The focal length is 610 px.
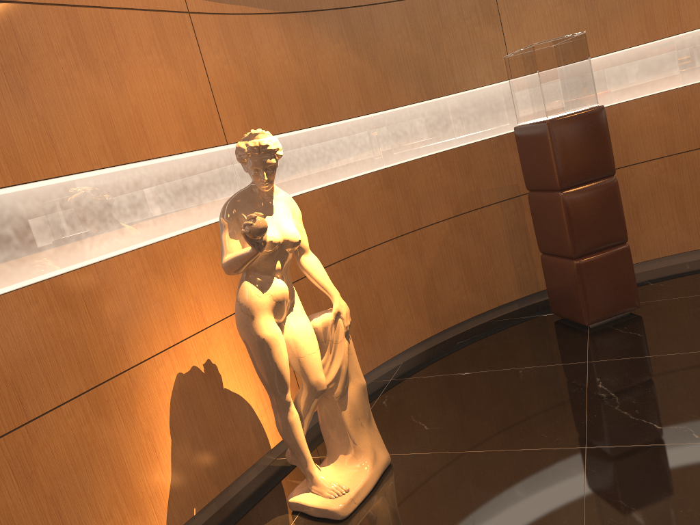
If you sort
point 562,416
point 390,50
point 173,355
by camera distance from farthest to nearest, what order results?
point 390,50
point 562,416
point 173,355

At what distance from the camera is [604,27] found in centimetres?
482

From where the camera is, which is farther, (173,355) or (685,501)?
(173,355)

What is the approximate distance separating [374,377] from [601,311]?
167 cm

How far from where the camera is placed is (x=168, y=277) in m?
3.06

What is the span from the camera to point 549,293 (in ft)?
15.2

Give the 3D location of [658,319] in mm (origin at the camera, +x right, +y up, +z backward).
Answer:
(2116, -391, -4156)

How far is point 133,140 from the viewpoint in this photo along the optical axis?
2981 millimetres

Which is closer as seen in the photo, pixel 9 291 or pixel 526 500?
pixel 9 291

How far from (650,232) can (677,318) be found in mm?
1236

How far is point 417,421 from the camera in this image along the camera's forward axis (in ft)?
11.9

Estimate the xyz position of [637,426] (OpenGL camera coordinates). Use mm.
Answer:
(1407, -802, -2968)

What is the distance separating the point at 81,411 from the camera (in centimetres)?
260

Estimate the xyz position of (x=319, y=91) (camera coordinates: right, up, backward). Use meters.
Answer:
(-0.21, 1.16, -4.11)

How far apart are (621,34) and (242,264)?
389 cm

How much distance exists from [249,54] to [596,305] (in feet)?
9.45

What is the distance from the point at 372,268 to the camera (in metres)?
4.37

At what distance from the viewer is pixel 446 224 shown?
4747 mm

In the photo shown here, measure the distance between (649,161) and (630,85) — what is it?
642 mm

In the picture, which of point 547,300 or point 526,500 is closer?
point 526,500

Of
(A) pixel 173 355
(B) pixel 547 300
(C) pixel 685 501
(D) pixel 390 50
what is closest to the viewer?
(C) pixel 685 501

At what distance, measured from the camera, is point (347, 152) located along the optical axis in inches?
168

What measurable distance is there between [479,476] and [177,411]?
151 centimetres
